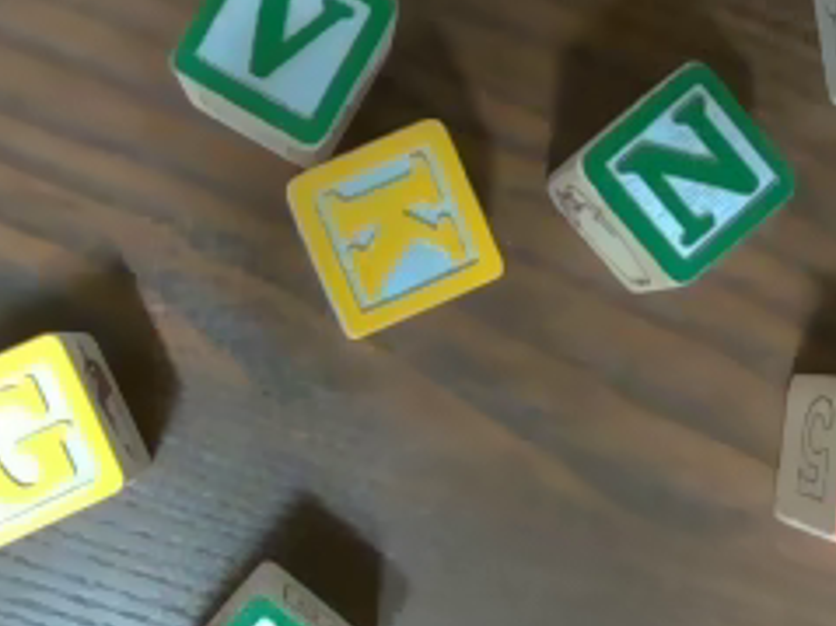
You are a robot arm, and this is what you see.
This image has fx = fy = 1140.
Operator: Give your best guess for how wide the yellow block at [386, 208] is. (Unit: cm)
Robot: 3.0 centimeters
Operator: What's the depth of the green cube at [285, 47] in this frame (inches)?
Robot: 7.7 inches
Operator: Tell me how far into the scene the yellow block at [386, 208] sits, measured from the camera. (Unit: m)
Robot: 0.198 meters
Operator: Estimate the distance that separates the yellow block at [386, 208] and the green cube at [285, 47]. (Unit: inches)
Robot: 1.3 inches
